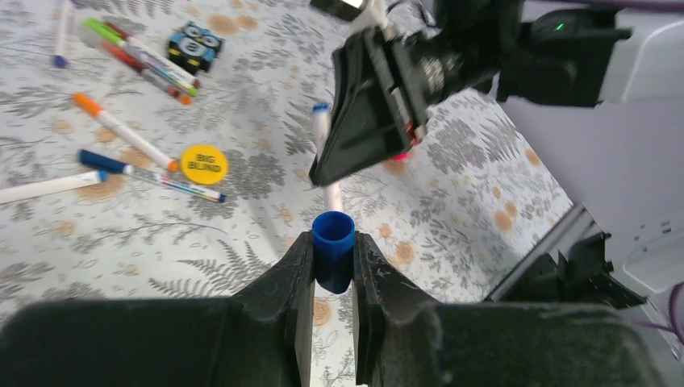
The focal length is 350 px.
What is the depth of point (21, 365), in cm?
3.0
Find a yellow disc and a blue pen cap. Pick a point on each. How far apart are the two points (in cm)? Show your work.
Yellow disc: pixel (202, 159), depth ≈ 38.5 cm
Blue pen cap: pixel (333, 229), depth ≈ 12.9 cm
Difference in the image plane ≈ 16.2 cm
Depth difference = 38.5 - 12.9 = 25.6 cm
Distance = √(difference in the image plane² + depth difference²) = √(16.2² + 25.6²) = 30.3 cm
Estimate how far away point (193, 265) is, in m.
0.338
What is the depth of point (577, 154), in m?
0.690
